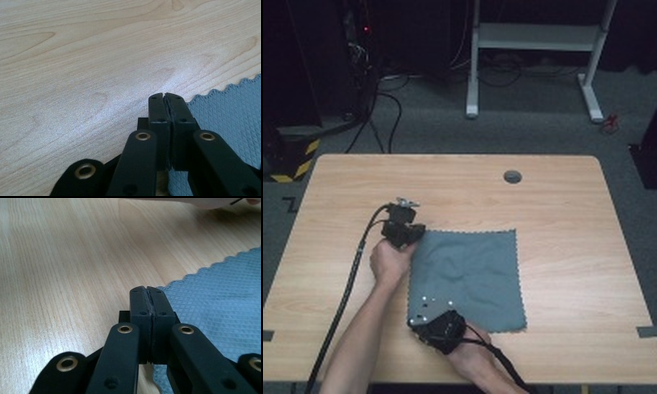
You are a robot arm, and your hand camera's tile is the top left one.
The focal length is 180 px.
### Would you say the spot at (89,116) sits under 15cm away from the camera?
Yep.

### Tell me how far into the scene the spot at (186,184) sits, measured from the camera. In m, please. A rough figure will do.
About 0.08m.

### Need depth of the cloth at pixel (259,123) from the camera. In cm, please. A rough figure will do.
About 11cm.

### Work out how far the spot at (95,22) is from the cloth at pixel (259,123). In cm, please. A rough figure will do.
About 14cm.

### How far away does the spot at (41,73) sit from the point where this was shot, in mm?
About 124mm.

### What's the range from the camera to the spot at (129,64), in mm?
About 128mm.

